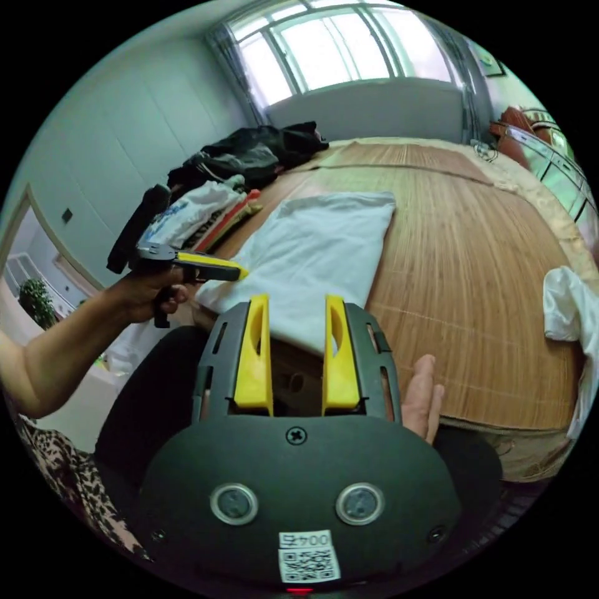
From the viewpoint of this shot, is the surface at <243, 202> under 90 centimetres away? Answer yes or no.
Yes.
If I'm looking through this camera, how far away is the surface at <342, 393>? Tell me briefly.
About 6.3 centimetres.
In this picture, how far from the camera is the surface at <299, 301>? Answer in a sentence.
The depth is 23.8 centimetres.
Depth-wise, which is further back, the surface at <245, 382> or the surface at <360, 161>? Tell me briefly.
Farther: the surface at <360, 161>
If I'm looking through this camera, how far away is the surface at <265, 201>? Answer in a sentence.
The depth is 57.3 centimetres.
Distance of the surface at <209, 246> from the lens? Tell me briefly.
Looks like 45.7 centimetres.
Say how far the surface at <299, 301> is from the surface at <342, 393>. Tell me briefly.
Approximately 18.0 centimetres.
